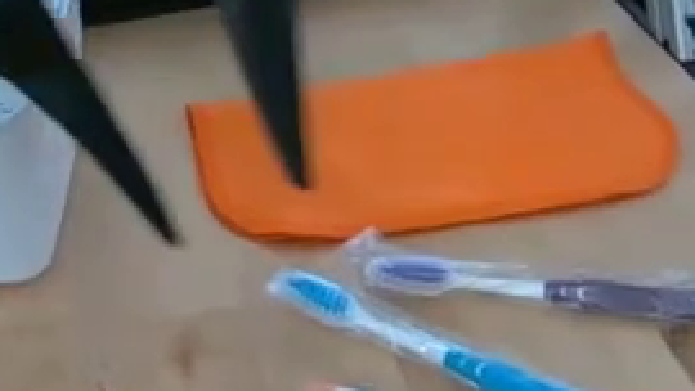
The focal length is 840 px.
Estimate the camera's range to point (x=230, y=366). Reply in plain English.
The z-distance from the camera to point (x=230, y=366) is 29.0 centimeters.
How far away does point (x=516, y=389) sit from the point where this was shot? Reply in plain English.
The scene depth at point (x=516, y=389) is 28.6 centimeters.
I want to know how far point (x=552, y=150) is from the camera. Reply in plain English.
The camera is separated from point (x=552, y=150) by 37.9 centimeters.
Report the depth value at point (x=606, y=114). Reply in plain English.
Measured from the camera, point (x=606, y=114) is 39.8 centimeters away.
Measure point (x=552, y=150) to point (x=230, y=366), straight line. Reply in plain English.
Point (x=552, y=150) and point (x=230, y=366) sit about 17.1 centimeters from each other.
